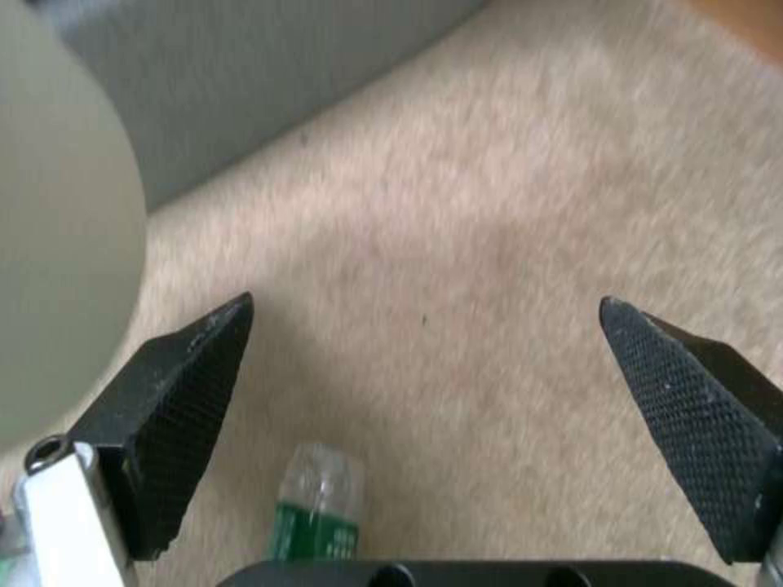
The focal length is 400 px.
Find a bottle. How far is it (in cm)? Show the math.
Location: (317, 509)
Opposite edges: (278, 499), (361, 508)
Size in the image = √((361 - 278)² + (508 - 499)²) = 83 px
True size ≈ 5.3 cm
Depth = focal length · true size / size in the image = 400 · 5.3 / 83 = 25.5 cm
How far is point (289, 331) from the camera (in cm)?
36.3
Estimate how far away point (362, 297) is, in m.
0.361
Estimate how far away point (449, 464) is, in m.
0.292
